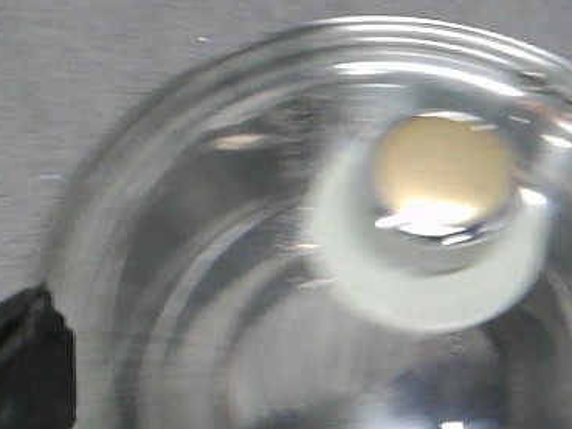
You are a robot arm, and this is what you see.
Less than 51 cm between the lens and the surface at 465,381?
Yep
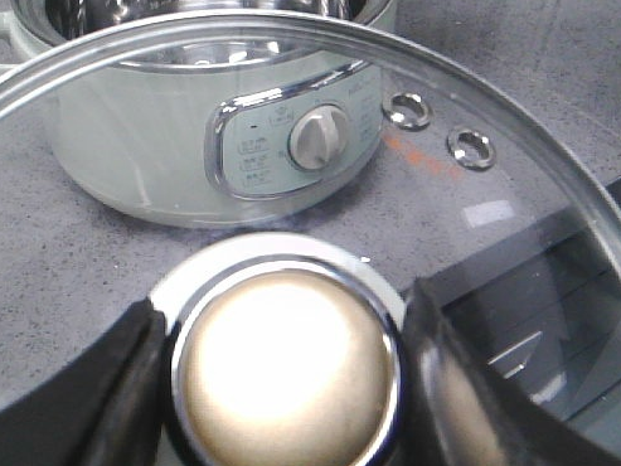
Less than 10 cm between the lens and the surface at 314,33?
Nope
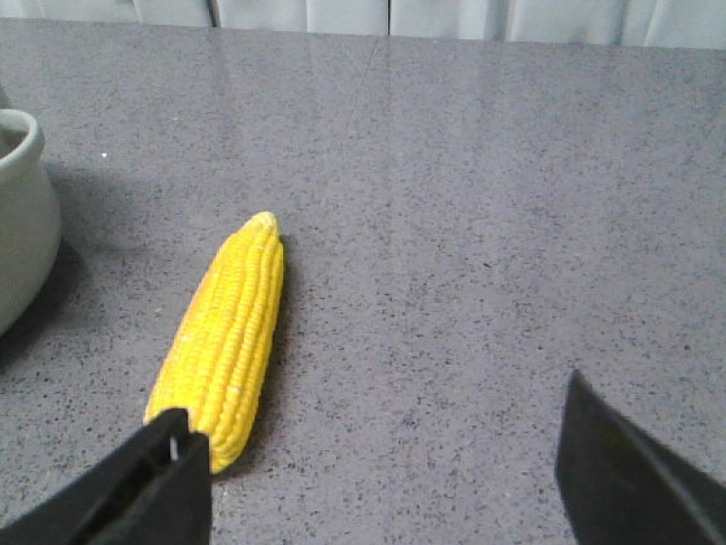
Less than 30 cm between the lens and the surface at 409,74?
Nope
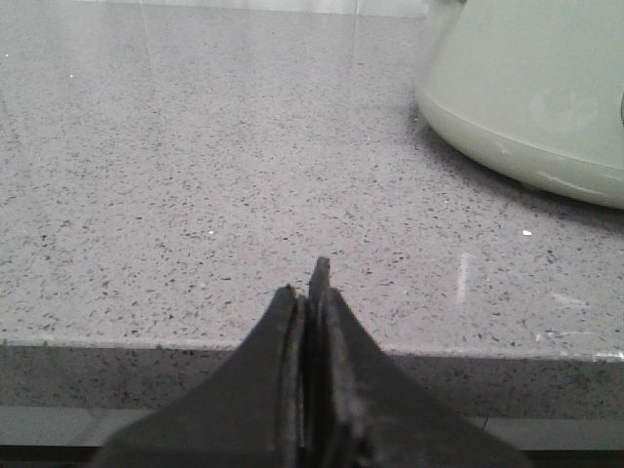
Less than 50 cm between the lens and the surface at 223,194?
Yep
